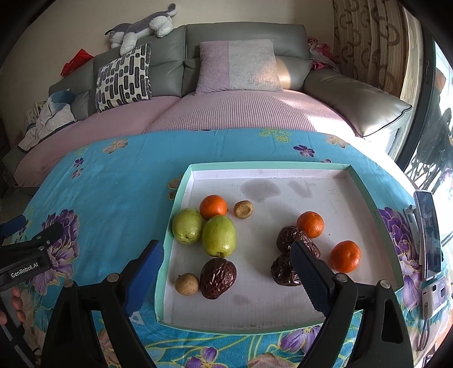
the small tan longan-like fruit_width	1 inch
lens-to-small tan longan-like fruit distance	9 inches
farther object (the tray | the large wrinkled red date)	The tray
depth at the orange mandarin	8 inches
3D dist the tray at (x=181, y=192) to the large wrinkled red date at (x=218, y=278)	5 inches
